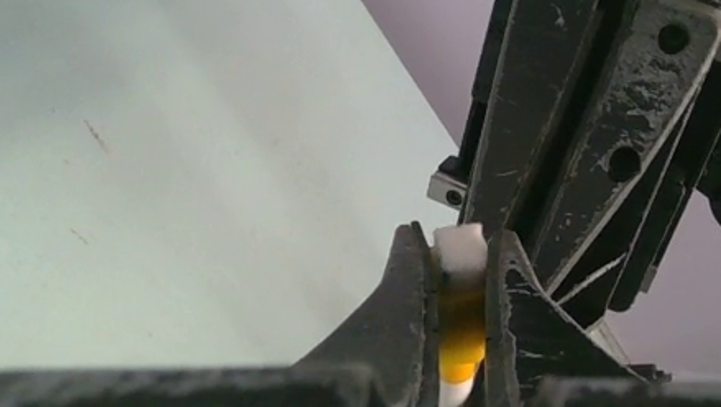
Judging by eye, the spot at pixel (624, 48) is 15.9 cm from the camera.
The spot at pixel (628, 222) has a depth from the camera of 19.0 cm.
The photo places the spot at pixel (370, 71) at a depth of 59.8 cm.
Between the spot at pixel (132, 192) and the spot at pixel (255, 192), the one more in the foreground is the spot at pixel (132, 192).
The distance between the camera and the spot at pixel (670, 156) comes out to 18.7 cm.
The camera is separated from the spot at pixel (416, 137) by 61.4 cm.
